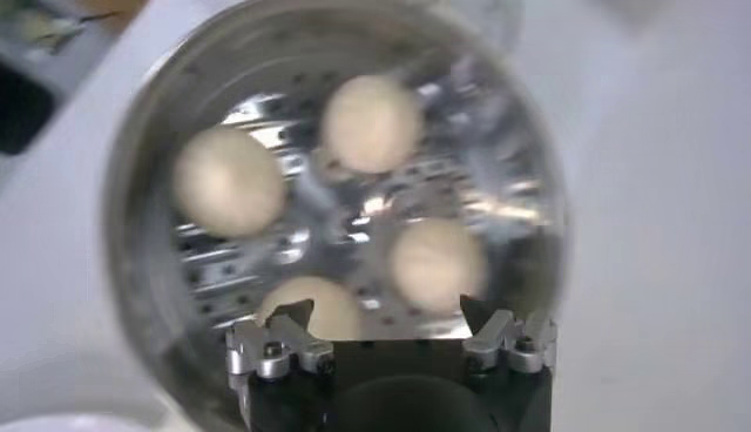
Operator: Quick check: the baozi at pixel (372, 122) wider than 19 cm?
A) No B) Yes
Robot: A
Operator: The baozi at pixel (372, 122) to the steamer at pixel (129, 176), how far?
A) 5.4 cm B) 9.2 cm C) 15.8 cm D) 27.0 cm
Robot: C
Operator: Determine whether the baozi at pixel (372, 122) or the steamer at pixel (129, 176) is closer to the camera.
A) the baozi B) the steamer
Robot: B
